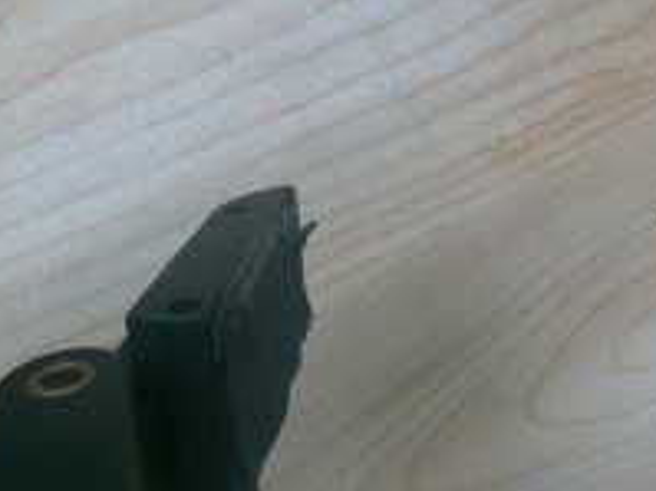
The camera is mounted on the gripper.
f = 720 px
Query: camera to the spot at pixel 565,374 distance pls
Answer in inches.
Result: About 6.0in
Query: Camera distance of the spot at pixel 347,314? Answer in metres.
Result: About 0.158m
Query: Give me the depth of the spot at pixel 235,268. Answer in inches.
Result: About 3.4in
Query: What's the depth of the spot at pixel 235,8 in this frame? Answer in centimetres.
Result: About 16.7cm
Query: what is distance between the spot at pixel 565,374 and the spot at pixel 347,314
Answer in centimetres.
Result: About 5.0cm
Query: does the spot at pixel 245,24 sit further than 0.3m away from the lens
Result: No
